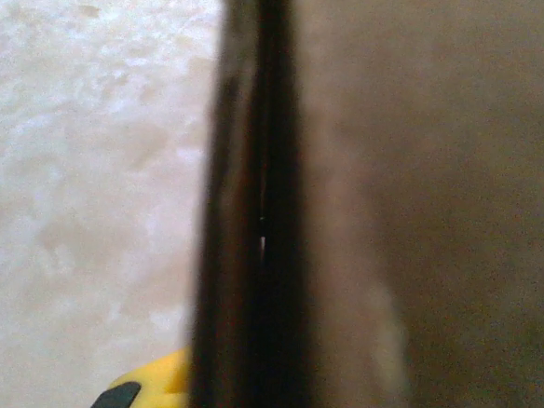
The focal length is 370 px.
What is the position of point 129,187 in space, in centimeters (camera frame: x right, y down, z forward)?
(-7.3, -0.8, 18.5)

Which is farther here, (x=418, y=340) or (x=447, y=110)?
(x=447, y=110)

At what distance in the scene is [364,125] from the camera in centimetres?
20.3

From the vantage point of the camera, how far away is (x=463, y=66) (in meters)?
0.223

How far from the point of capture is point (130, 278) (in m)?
0.162

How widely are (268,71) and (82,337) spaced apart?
0.174 metres

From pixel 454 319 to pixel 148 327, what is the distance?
127mm

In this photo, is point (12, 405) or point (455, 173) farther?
point (455, 173)

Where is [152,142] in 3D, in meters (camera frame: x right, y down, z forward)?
(-0.066, -0.034, 0.199)

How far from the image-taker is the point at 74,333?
0.149 metres

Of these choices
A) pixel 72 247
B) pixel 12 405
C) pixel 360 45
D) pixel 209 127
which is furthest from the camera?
pixel 360 45

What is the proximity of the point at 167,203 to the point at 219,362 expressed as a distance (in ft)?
0.400

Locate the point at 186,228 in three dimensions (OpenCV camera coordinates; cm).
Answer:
(-4.1, 1.2, 17.6)

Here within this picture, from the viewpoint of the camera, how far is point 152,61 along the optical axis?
230mm

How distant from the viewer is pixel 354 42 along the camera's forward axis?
236 mm

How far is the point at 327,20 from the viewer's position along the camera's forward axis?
246 mm

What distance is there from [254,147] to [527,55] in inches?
7.02

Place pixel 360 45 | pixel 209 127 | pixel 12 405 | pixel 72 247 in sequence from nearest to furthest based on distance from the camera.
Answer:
pixel 12 405, pixel 72 247, pixel 209 127, pixel 360 45

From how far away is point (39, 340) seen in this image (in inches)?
5.79

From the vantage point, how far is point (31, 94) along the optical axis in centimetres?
21.1

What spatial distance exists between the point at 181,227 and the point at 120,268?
0.033 m

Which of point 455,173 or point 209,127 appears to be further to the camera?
point 209,127

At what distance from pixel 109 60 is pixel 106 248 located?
0.129 metres
